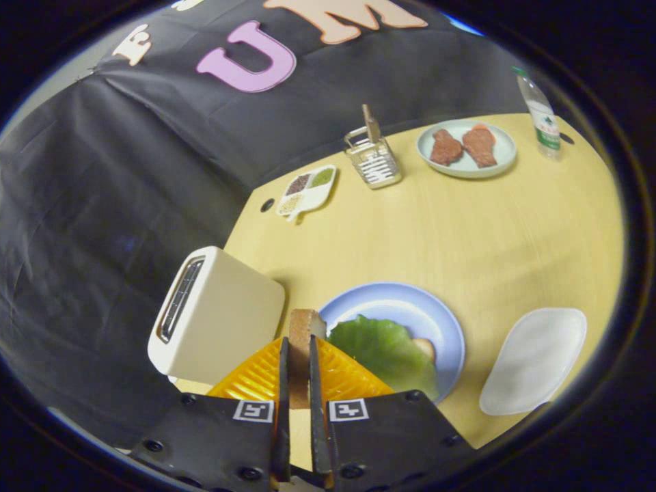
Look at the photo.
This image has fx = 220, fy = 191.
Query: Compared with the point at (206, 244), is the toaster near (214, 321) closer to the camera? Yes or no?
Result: Yes
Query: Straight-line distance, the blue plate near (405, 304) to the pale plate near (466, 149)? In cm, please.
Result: About 34.6 centimeters
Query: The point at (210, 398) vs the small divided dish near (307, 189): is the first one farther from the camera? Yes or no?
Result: No
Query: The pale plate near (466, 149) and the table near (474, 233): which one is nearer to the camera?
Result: The table
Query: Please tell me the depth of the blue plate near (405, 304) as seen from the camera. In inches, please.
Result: About 10.0 inches
